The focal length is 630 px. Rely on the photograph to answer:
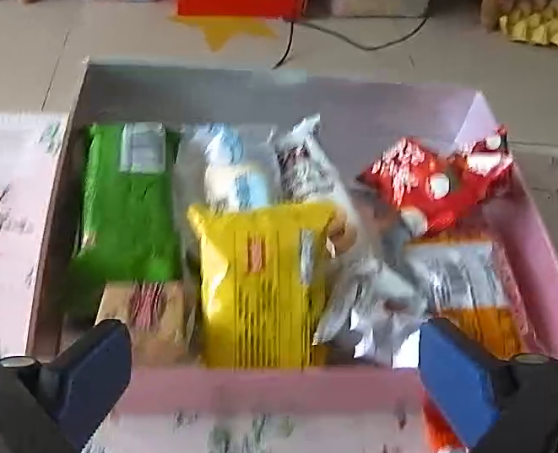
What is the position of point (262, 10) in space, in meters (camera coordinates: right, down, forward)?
(-0.028, -0.355, 0.994)

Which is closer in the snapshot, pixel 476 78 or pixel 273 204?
pixel 273 204

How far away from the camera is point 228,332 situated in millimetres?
245

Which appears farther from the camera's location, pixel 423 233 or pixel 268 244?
pixel 423 233

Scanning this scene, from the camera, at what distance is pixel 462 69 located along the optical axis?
0.996 metres

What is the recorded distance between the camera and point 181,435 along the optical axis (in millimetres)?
250

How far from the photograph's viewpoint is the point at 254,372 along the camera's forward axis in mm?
229

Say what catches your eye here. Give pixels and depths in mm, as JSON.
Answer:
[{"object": "floor", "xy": [146, 35], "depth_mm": 948}, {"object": "silver pack", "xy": [369, 299], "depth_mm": 256}, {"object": "yellow pack", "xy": [259, 294], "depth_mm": 247}, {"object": "green pack", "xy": [124, 214], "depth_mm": 267}, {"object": "orange pack", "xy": [479, 294], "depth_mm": 275}, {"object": "pink box", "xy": [550, 261], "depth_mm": 291}]

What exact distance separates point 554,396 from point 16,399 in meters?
0.081

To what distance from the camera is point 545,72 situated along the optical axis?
3.380 ft

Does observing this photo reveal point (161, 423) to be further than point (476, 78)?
No

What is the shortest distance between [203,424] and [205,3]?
0.850 metres

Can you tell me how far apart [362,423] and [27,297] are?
0.164 m

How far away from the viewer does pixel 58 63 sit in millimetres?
887

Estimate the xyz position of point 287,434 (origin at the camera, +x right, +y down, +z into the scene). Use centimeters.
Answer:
(0.4, 8.9, 25.8)

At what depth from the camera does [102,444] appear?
242mm

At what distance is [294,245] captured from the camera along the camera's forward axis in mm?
253

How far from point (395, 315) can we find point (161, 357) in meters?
0.092
